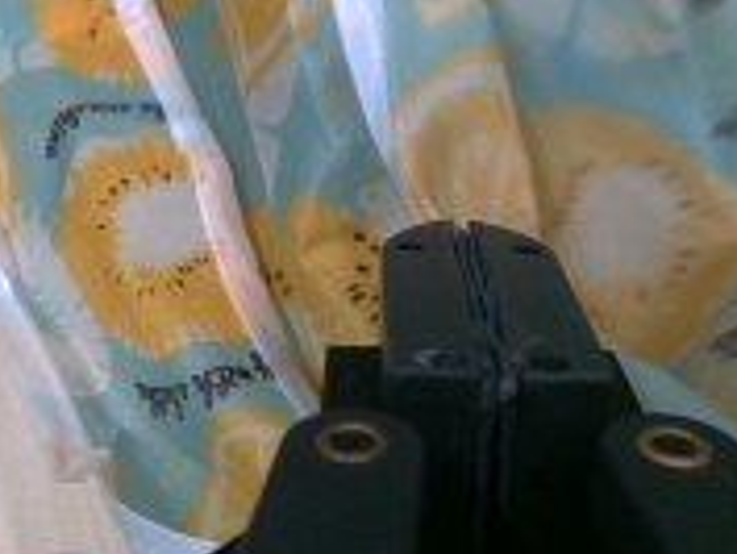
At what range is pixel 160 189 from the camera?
0.542 ft

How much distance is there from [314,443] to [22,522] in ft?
0.460

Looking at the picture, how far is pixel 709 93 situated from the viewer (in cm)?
18.9

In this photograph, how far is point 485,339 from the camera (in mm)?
82

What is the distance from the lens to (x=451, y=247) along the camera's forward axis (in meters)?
0.096

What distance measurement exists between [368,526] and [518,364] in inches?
0.88

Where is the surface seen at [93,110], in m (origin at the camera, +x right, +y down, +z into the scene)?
(-0.053, -0.032, 0.173)

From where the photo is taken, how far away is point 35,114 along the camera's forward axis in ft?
0.575

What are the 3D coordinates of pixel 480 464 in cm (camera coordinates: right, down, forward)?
(1.0, 1.6, 7.9)

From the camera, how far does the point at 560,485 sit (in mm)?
78

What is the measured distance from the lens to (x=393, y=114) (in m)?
0.118

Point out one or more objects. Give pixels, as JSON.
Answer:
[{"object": "cloth", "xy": [651, 43]}]

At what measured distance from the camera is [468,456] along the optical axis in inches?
3.07

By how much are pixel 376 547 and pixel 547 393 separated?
23 mm
